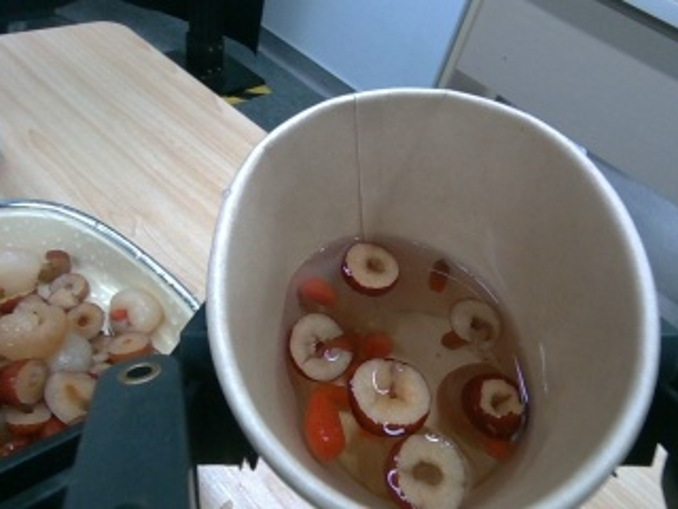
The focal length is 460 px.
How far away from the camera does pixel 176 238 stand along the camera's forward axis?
0.382m

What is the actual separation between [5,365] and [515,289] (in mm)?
171

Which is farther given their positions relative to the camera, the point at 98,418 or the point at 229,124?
the point at 229,124

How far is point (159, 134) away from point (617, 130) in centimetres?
120.8

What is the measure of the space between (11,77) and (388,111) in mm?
519

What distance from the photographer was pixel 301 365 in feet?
0.327

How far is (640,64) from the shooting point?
1.092 m

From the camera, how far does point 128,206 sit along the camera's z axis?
393 millimetres

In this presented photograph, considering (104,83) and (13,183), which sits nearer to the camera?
(13,183)

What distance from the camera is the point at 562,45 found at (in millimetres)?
1198

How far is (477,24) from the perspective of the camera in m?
1.325

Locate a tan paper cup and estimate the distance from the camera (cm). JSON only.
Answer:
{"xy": [431, 287], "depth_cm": 12.3}

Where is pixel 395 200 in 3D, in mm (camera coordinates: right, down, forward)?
(15, -14, 122)

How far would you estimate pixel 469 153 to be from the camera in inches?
4.09

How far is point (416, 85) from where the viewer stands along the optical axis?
5.027 ft

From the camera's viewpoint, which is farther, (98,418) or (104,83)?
(104,83)

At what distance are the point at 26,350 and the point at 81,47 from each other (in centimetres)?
48.6

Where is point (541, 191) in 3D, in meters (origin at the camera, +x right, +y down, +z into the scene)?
(0.042, -0.013, 0.093)
